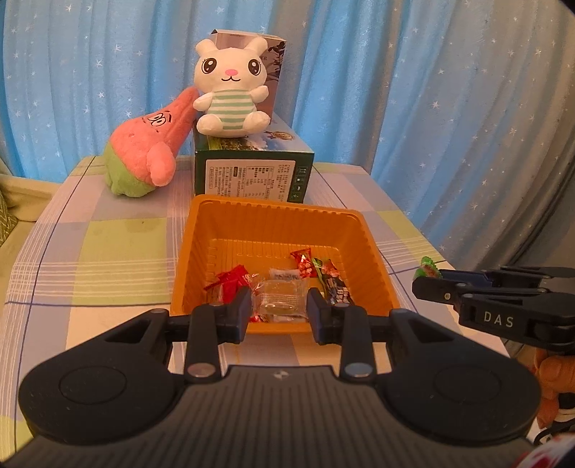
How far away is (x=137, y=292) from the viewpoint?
32.1 centimetres

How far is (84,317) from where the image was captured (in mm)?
266

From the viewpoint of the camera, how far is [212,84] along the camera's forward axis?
0.375 meters

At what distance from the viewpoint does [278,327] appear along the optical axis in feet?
0.860

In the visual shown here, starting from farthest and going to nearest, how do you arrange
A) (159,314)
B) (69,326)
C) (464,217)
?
(464,217) > (69,326) > (159,314)

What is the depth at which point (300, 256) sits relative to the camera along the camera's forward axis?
0.402m

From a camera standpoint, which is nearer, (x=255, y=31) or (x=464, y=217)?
(x=255, y=31)

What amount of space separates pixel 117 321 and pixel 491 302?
14.75 inches

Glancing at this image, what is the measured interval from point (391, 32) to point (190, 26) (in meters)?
0.525

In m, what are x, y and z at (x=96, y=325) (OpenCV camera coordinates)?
(-0.232, 0.124, 0.265)

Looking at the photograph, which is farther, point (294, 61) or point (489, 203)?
point (489, 203)

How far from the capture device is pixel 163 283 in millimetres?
342

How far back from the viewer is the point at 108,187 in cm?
47.1

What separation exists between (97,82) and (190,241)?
698 millimetres

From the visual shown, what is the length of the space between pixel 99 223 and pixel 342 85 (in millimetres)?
707

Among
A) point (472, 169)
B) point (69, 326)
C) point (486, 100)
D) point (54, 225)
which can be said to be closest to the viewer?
point (69, 326)

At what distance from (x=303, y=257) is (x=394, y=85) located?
59.3cm

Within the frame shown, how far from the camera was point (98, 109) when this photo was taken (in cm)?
65.0

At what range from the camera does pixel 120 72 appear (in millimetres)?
570

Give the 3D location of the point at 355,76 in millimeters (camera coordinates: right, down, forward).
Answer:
(211, -421, 648)

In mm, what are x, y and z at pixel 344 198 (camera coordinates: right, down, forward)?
(147, -66, 603)

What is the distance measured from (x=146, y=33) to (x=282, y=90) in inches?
16.79
